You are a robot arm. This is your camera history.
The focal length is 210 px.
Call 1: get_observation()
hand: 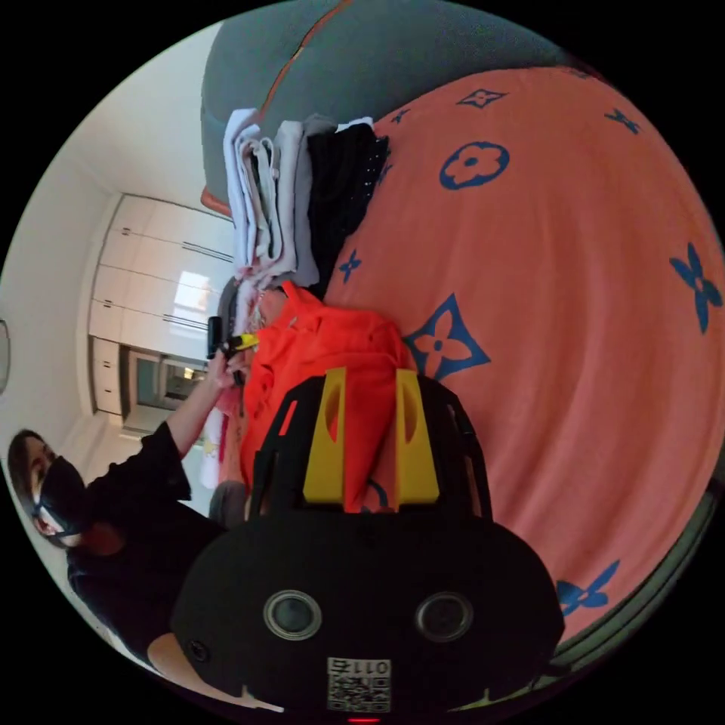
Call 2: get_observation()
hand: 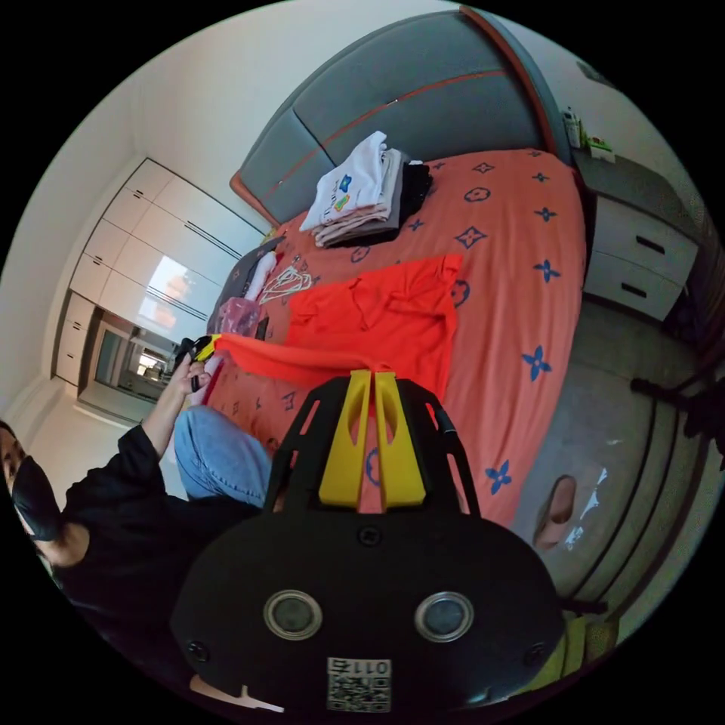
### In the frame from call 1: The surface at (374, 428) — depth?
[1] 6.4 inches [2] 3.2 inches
[1]

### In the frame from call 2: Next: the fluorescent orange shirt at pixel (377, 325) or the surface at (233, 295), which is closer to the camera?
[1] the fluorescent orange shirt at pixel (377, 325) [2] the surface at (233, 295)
[1]

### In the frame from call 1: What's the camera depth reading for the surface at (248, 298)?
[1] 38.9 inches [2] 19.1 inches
[1]

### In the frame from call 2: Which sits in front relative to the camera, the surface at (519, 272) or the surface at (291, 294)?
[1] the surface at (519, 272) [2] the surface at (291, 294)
[1]

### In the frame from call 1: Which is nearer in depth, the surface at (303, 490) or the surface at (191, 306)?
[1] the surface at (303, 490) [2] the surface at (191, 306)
[1]

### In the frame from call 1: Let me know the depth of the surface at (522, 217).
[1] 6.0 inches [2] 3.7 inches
[2]

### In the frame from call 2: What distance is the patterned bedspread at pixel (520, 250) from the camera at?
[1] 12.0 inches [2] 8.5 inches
[1]

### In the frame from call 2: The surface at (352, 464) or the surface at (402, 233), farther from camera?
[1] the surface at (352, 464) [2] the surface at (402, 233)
[2]

